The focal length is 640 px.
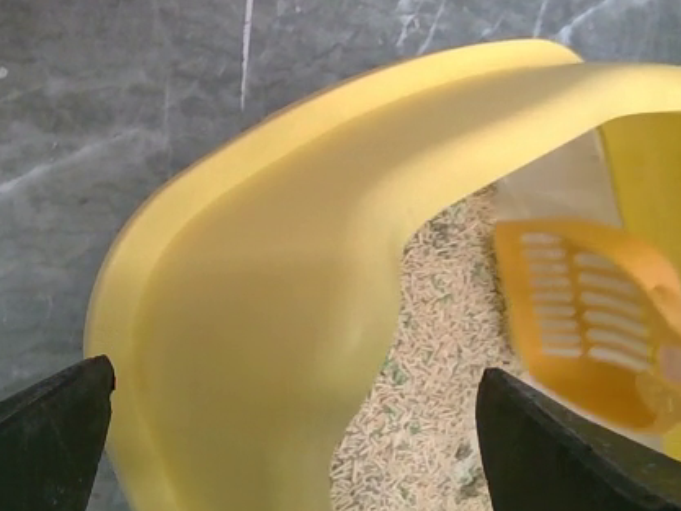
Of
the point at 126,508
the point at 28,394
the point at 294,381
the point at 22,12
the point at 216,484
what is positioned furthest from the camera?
the point at 126,508

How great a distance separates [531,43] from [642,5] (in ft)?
0.90

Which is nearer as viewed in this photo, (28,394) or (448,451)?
(28,394)

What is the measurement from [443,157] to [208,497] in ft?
0.39

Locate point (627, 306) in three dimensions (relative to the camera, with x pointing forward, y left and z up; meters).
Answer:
(0.278, -0.124, -0.022)

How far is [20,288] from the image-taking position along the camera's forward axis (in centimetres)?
24.5

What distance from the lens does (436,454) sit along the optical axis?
0.36 metres

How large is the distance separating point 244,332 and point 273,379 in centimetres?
1.6

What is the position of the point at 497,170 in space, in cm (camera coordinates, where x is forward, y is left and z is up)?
(18.3, -4.4, 2.4)

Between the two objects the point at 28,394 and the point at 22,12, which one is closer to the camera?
the point at 28,394

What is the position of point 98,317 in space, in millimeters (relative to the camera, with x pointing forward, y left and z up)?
(182, 70, -18)

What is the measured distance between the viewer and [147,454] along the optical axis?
0.19 metres

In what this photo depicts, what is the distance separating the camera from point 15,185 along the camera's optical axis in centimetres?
24.4

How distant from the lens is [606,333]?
30.1 cm

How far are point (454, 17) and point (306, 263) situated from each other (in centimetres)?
27.3

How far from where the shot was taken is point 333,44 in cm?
33.0

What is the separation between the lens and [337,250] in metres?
0.15

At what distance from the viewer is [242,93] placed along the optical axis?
11.83 inches

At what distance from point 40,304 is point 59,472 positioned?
0.15 meters

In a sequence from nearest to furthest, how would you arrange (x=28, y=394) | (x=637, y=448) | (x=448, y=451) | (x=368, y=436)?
1. (x=637, y=448)
2. (x=28, y=394)
3. (x=368, y=436)
4. (x=448, y=451)

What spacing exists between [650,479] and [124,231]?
0.15m

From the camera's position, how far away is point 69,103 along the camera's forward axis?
0.838ft

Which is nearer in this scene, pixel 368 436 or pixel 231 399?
pixel 231 399
